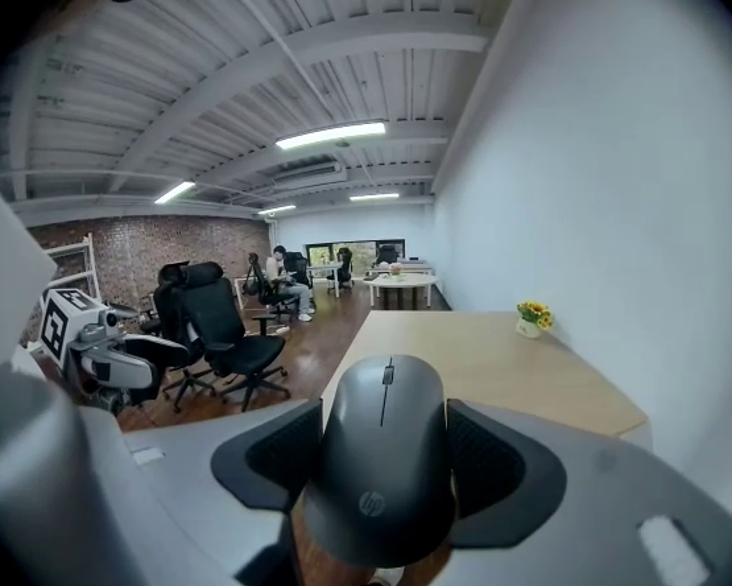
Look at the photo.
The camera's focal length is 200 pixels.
closer to viewer the spot at pixel (251, 383) vs the computer mouse at (385, 453): The computer mouse at (385, 453).
the spot at pixel (489, 271) depth: 1.6 m.
point-to-point distance the spot at pixel (489, 327)–the computer mouse at (385, 453): 1.1 m.
